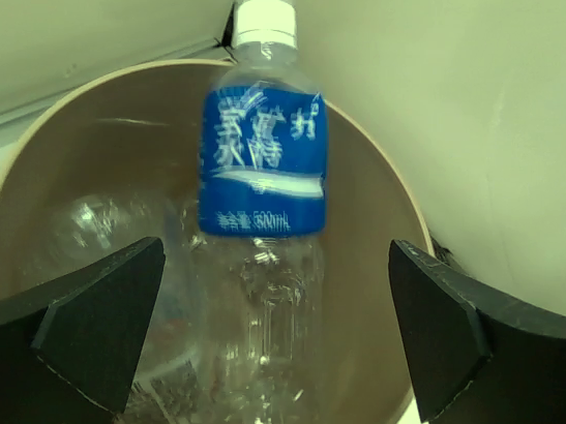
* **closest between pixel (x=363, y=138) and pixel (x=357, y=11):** Pixel (x=363, y=138)
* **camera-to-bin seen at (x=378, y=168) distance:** 23 centimetres
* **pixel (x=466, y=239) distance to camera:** 56 centimetres
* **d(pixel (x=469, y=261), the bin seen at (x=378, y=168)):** 41 centimetres
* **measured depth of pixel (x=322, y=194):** 20 centimetres
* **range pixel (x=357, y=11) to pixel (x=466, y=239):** 34 centimetres
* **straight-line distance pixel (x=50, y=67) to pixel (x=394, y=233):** 40 centimetres
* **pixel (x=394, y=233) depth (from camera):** 23 centimetres
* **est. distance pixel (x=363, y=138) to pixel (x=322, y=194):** 6 centimetres
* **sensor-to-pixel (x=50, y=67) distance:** 43 centimetres
